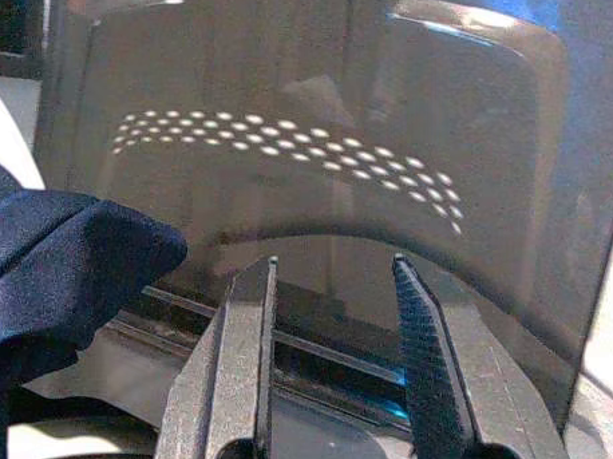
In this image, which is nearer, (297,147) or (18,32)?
(297,147)

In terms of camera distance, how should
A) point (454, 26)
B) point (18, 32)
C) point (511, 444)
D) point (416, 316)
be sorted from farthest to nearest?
1. point (18, 32)
2. point (454, 26)
3. point (416, 316)
4. point (511, 444)

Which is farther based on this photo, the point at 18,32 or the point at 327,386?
the point at 18,32

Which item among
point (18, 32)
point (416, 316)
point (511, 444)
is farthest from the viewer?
point (18, 32)

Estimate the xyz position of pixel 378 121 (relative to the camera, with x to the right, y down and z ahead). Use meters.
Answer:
(0.045, -0.069, 0.342)

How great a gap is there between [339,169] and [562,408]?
194 millimetres

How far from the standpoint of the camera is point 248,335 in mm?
83

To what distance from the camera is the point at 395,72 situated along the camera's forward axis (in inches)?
13.04

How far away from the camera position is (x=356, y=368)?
36.1cm

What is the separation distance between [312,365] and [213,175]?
15.3 cm

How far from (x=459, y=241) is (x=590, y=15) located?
0.140 metres

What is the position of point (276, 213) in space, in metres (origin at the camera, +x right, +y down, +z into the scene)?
(-0.021, -0.012, 0.382)

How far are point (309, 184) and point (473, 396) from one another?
298 millimetres

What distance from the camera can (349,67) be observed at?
34.2 cm

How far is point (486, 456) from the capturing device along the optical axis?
0.072 metres

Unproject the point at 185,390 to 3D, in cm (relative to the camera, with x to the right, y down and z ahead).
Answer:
(-1.7, 2.2, 7.6)

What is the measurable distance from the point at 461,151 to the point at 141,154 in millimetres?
245

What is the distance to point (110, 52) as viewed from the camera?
0.422 meters

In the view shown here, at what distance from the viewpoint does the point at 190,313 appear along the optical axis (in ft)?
1.381

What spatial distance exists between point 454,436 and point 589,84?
0.277 meters

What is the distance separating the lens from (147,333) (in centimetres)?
43.1

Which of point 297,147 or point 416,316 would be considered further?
point 297,147

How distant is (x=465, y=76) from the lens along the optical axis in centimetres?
31.4
